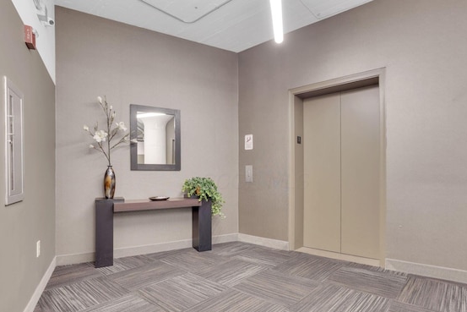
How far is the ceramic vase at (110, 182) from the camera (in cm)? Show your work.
Edges: (109, 165), (109, 198)
Physical size ~ 39.2 cm
Size in pixels = 198 - 165 = 33 px
Focal length ~ 280 px
Distance = focal length * physical size / size in pixels = 280 * 39.2 / 33 = 332.6 cm
